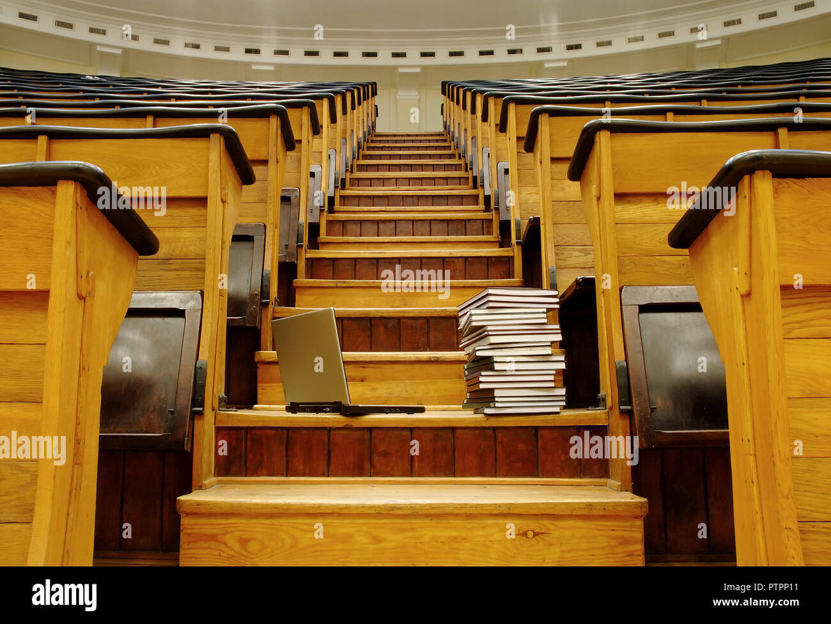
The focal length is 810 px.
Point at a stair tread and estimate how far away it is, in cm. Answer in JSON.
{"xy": [410, 499], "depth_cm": 178.5}
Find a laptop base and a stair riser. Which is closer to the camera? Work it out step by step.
Laptop base: at (351, 409), depth ≈ 207.0 cm
Stair riser: at (410, 538), depth ≈ 174.6 cm
Comparison: 174.6 < 207.0
Answer: stair riser
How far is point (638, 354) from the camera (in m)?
2.028
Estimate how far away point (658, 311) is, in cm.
209.2
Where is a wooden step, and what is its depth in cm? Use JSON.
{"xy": [410, 524], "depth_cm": 174.6}
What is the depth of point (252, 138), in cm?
283.3
